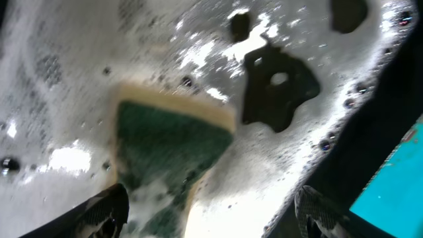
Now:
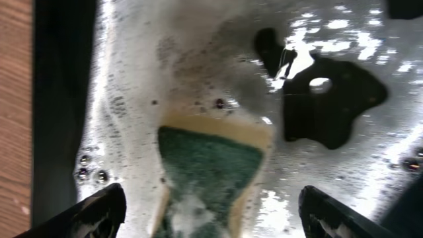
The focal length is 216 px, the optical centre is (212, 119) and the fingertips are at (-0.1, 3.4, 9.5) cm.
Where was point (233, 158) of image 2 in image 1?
[203, 139]
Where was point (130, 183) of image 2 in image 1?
[58, 171]
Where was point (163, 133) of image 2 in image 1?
[126, 109]
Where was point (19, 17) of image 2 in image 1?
out of view
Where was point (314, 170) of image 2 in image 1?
[260, 150]
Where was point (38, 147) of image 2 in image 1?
out of view
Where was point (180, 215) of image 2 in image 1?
[136, 204]
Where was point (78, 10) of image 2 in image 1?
out of view
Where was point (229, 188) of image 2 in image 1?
[192, 170]
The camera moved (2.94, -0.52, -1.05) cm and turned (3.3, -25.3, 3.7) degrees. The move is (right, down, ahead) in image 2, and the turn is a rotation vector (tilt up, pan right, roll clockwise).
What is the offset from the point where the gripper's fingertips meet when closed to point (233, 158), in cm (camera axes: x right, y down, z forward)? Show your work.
Match in image 1: (203, 139)
Lens distortion: small
Without the rotation = (203, 139) rotated by (-3.3, 25.3, -3.7) degrees = (306, 151)
Shift in x = 306 - 233 = 73 px
Pixels from centre = 306 - 212 = 94 px
Depth = (focal length * move right - pixels from centre * move ahead) / shift = (216 * 2.94 - 94 * (-1.05)) / 73 = (635.04 - (-98.7)) / 73 = 733.74 / 73 = 10.1 cm
Right of the camera = (x - centre x) * depth / focal length = (233 - 212) * 10.1 / 216 = 1.0 cm
Down from the camera = (y - centre y) * depth / focal length = (158 - 119) * 10.1 / 216 = 1.8 cm
From the fingertips = (right, down, depth) - fingertips = (1.0, 1.8, 10.1) - (-0.1, 3.4, 9.5) = (1.1, -1.6, 0.6) cm
If I closed now, would that point be between the fingertips? maybe
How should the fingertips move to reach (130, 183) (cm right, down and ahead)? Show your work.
Match in image 1: (58, 171)
Lens distortion: small
Without the rotation = (58, 171) rotated by (-3.3, 25.3, -3.7) degrees = (175, 180)
Shift in x = 175 - 130 = 45 px
Pixels from centre = 175 - 212 = -37 px
Depth = (focal length * move right - pixels from centre * move ahead) / shift = (216 * 2.94 - (-37) * (-1.05)) / 45 = (635.04 - 38.85) / 45 = 596.19 / 45 = 13.2 cm
Right of the camera = (x - centre x) * depth / focal length = (130 - 212) * 13.2 / 216 = -5.0 cm
Down from the camera = (y - centre y) * depth / focal length = (183 - 119) * 13.2 / 216 = 3.9 cm
From the fingertips = (right, down, depth) - fingertips = (-5.0, 3.9, 13.2) - (-0.1, 3.4, 9.5) = (-4.9, 0.5, 3.7) cm
If I closed now, would that point be between the fingertips? no
